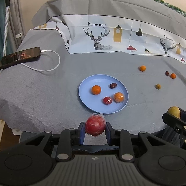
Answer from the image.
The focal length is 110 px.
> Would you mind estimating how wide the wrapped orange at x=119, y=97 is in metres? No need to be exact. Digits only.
0.04
